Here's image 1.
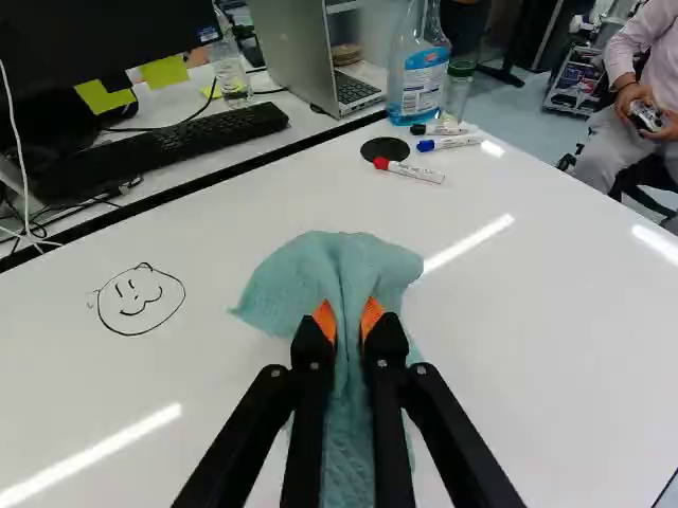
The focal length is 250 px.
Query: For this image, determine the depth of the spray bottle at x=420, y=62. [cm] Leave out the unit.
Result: 43.1
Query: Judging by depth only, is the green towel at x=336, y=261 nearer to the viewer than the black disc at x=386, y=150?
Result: yes
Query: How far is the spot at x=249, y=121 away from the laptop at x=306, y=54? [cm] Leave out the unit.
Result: 16.9
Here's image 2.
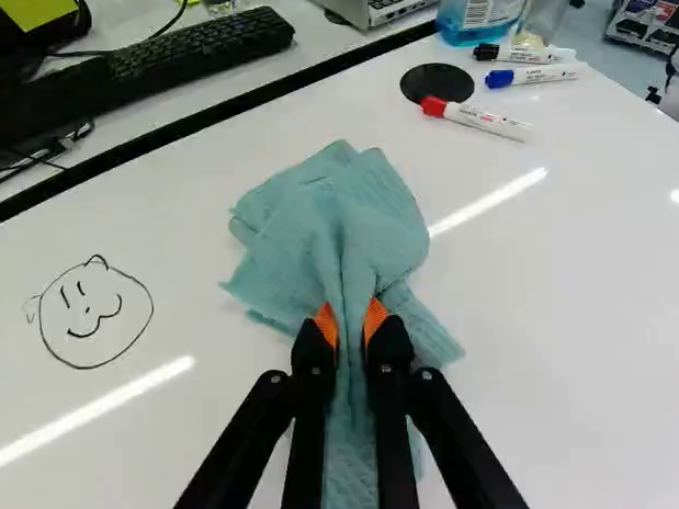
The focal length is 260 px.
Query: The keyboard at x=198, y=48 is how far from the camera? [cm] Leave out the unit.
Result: 35.6
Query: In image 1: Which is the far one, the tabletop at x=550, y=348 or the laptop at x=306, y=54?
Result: laptop
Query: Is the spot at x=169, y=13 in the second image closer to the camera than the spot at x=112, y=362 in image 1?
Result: no
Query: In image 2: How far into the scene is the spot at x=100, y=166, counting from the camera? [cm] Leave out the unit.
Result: 31.8
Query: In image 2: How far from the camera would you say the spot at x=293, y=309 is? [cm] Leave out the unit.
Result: 19.8
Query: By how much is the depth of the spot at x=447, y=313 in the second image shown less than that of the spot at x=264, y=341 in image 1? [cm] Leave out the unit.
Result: 6.9
